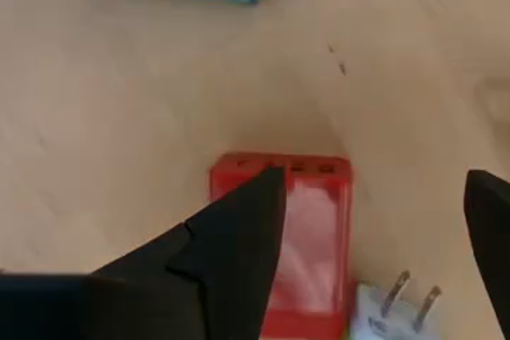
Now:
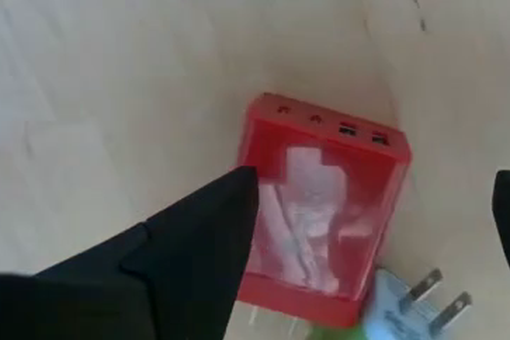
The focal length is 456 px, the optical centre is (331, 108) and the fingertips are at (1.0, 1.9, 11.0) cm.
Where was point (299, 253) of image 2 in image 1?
[286, 281]
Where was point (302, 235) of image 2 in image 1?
[284, 264]
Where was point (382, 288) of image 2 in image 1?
[364, 300]
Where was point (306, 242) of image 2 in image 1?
[289, 270]
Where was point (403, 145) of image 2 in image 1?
[348, 170]
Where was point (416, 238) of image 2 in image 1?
[380, 247]
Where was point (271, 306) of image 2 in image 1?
[271, 334]
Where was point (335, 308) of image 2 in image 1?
[322, 325]
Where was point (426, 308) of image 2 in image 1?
[404, 307]
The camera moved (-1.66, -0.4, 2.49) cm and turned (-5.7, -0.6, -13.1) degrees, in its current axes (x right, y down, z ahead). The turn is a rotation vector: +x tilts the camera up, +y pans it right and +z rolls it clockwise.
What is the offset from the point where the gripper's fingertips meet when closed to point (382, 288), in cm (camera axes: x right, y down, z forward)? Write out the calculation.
Match in image 1: (364, 300)
Lens distortion: small
With the camera's turn undone = (364, 300) rotated by (5.7, 0.6, 13.1) degrees = (330, 252)
Parallax in x = 330 - 382 = -52 px
Pixels from centre = 330 - 331 = -1 px
Depth = (focal length * move right - pixels from centre * move ahead) / parallax = (456 * (-1.66) - (-1) * 2.49) / (-52) = (-756.96 - (-2.49)) / (-52) = -754.47 / (-52) = 14.5 cm
Right of the camera = (x - centre x) * depth / focal length = (382 - 331) * 14.5 / 456 = 1.6 cm
Down from the camera = (y - centre y) * depth / focal length = (288 - 108) * 14.5 / 456 = 5.7 cm
Offset = (right, down, depth) - fingertips = (1.6, 5.7, 14.5) - (1.0, 1.9, 11.0) = (0.6, 3.8, 3.5) cm
Between the fingers? no
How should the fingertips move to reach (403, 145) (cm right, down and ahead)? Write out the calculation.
Match in image 1: (348, 170)
Lens distortion: small
With the camera's turn undone = (348, 170) rotated by (5.7, 0.6, 13.1) degrees = (343, 127)
Parallax in x = 343 - 403 = -60 px
Pixels from centre = 343 - 331 = 12 px
Depth = (focal length * move right - pixels from centre * move ahead) / parallax = (456 * (-1.66) - 12 * 2.49) / (-60) = (-756.96 - 29.88) / (-60) = -786.84 / (-60) = 13.1 cm
Right of the camera = (x - centre x) * depth / focal length = (403 - 331) * 13.1 / 456 = 2.1 cm
Down from the camera = (y - centre y) * depth / focal length = (145 - 108) * 13.1 / 456 = 1.1 cm
Offset = (right, down, depth) - fingertips = (2.1, 1.1, 13.1) - (1.0, 1.9, 11.0) = (1.1, -0.8, 2.1) cm
Between the fingers? no
